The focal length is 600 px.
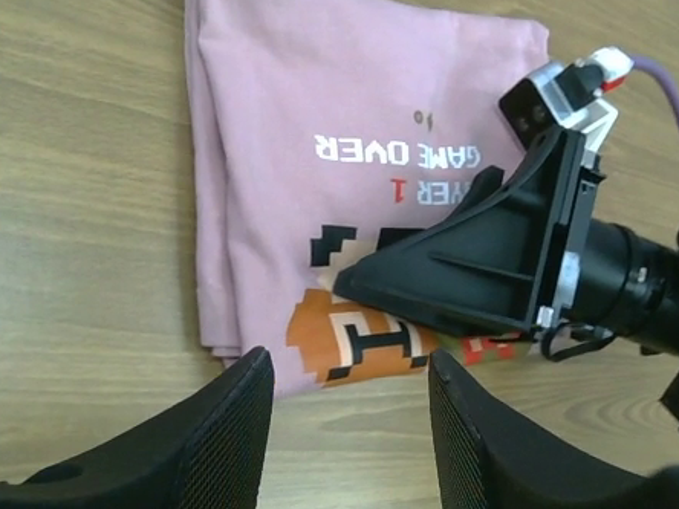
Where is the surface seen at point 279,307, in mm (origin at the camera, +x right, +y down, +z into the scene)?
(-28, 25, 284)

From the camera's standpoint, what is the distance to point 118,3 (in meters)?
0.296

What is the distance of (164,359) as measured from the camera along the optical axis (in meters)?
0.278

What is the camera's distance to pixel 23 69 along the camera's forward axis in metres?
0.270

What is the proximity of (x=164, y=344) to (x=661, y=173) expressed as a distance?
1.434 feet

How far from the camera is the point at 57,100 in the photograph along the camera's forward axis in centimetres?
27.5

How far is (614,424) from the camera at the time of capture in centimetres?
42.4

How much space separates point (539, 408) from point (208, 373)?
0.740ft

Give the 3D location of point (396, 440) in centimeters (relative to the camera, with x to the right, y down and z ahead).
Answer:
(3.2, 10.5, 33.1)

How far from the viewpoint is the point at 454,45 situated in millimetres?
371

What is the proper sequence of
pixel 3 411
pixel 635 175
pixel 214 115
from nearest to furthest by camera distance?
pixel 3 411
pixel 214 115
pixel 635 175

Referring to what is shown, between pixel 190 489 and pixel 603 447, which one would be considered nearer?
pixel 190 489

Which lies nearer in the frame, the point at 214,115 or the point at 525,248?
the point at 525,248

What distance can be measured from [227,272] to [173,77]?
10.0cm

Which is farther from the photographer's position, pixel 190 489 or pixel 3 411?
pixel 3 411

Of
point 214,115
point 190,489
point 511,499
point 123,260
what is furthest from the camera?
point 214,115

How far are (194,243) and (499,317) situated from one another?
0.148 meters

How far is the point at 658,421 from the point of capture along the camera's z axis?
0.450m

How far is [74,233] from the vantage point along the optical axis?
10.59 inches

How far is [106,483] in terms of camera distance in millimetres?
68

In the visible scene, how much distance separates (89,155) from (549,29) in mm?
351

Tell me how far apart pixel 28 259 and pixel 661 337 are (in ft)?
1.012

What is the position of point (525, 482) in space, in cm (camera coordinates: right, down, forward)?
(2.1, 2.6, 6.5)
